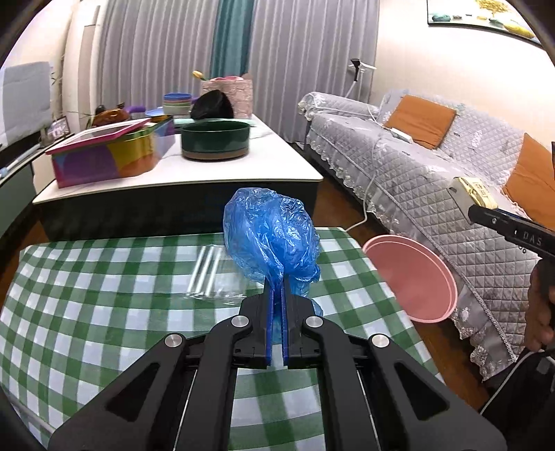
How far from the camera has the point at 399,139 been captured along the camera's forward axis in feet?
3.54

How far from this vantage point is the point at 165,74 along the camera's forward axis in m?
1.43

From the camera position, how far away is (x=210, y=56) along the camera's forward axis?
145.3cm

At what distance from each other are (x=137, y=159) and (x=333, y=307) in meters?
0.38

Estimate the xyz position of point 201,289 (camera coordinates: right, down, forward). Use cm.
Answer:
(-10.2, 8.5, 26.5)

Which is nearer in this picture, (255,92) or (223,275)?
(223,275)

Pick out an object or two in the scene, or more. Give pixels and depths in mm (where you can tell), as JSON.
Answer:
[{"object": "tissue pack", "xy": [473, 192]}, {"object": "green checked tablecloth", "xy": [86, 312]}, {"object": "crumpled blue plastic bag", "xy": [270, 236], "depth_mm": 122}, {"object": "white coffee table", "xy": [208, 173], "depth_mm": 324}, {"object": "bin", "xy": [413, 277], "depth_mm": 475}]

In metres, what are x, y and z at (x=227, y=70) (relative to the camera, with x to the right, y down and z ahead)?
(-0.464, -1.429, 1.542)

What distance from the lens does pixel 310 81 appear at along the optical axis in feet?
5.98

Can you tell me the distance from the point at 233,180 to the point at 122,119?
1.080ft

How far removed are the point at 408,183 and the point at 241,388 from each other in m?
0.85

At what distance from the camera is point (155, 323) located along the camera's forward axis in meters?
0.21

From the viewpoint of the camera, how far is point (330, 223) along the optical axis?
3.345 ft

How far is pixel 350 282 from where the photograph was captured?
303mm

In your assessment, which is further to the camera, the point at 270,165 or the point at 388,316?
the point at 270,165

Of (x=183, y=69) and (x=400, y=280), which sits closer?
(x=400, y=280)

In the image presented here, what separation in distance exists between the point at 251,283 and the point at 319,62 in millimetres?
2318

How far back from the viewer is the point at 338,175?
48.70 inches
